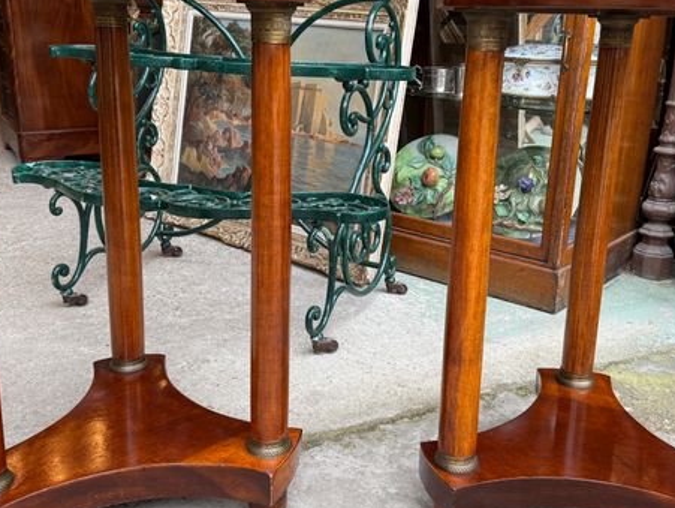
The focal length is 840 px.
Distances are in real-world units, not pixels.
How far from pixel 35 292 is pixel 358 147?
3.57 ft

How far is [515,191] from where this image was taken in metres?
2.59

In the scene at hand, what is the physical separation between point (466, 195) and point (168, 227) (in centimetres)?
171

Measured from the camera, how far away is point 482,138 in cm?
124

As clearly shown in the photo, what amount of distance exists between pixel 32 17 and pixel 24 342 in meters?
2.41

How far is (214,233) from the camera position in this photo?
307 cm

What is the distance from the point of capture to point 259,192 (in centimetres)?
129

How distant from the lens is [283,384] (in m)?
1.40

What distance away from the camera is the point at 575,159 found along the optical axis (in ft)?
7.87

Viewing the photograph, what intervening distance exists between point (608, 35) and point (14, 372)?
1513 millimetres

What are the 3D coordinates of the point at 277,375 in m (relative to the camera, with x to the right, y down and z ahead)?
(-0.10, 0.20, 1.38)

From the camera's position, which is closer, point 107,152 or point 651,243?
point 107,152

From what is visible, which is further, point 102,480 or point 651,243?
point 651,243

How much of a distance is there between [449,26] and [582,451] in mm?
1673

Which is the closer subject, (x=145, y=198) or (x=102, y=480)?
(x=102, y=480)

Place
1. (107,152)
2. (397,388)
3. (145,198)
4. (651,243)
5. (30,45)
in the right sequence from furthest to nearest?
(30,45) > (651,243) > (145,198) > (397,388) > (107,152)

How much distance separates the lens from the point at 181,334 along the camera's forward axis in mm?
2242

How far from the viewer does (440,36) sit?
2.76m

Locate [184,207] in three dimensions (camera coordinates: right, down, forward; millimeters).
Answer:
(-401, -123, 2217)

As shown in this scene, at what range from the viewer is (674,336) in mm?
2319

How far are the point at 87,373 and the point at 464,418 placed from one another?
101 cm

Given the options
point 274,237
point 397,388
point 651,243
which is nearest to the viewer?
point 274,237

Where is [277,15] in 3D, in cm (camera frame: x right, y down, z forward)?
(-9, -35, 122)
